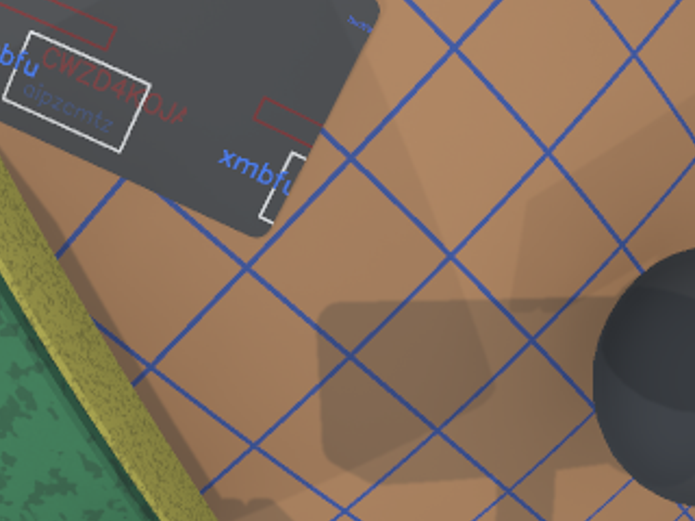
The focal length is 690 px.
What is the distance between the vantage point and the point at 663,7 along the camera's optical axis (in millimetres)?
140

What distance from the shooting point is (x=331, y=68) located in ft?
0.428

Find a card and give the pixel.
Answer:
[133, 33]

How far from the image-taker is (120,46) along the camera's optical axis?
0.399 feet

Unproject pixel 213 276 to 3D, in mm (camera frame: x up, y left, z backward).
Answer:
(-3, 28, -140)

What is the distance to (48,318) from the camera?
0.115 m

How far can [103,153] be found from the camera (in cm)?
12.7

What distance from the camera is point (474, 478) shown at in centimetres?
16.9

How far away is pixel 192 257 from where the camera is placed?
0.138m

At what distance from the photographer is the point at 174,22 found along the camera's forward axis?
0.401ft
